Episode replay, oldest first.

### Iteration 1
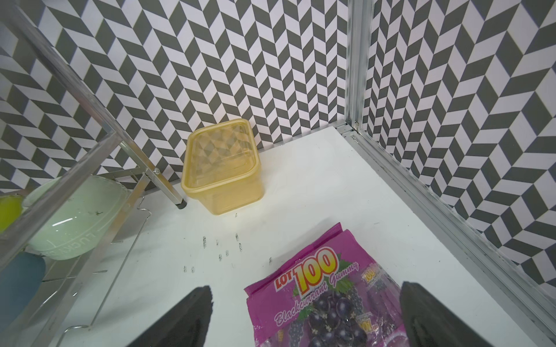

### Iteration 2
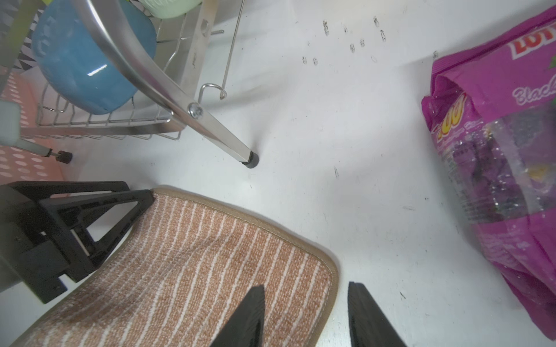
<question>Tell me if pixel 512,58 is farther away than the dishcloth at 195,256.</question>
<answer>No.</answer>
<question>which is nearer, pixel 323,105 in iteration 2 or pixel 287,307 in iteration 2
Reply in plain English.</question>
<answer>Of pixel 323,105 in iteration 2 and pixel 287,307 in iteration 2, the camera is closer to pixel 287,307 in iteration 2.</answer>
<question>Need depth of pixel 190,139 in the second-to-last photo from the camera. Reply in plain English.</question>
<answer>Measured from the camera, pixel 190,139 in the second-to-last photo is 0.352 meters away.</answer>
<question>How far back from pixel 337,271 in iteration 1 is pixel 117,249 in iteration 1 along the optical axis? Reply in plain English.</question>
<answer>Compared with pixel 337,271 in iteration 1, pixel 117,249 in iteration 1 is farther from the lens by 0.119 meters.</answer>
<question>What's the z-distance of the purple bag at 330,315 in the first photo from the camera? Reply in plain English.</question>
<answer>Measured from the camera, the purple bag at 330,315 in the first photo is 0.172 meters away.</answer>
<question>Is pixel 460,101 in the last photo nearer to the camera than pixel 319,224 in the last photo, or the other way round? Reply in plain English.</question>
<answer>Comparing pixel 319,224 in the last photo with pixel 460,101 in the last photo, the nearer to the camera is pixel 460,101 in the last photo.</answer>
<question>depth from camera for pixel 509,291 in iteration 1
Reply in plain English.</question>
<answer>Measured from the camera, pixel 509,291 in iteration 1 is 0.236 meters away.</answer>
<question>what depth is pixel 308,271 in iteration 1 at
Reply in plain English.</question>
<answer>Pixel 308,271 in iteration 1 is at a depth of 0.194 meters.</answer>
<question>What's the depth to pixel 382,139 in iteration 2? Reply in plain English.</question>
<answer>Pixel 382,139 in iteration 2 appears at a camera distance of 0.176 meters.</answer>
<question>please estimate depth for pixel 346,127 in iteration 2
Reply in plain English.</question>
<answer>The distance from the camera to pixel 346,127 in iteration 2 is 0.186 meters.</answer>
